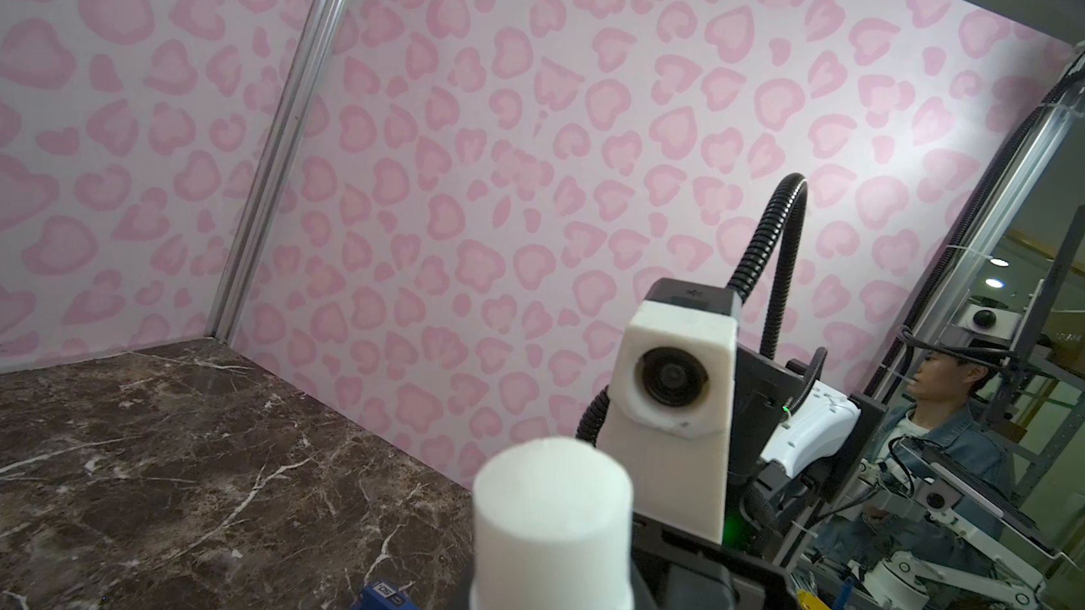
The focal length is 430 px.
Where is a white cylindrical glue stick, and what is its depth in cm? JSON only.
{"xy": [552, 533], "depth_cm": 5.6}
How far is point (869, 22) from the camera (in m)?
0.62
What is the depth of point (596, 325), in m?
0.72
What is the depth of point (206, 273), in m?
0.71
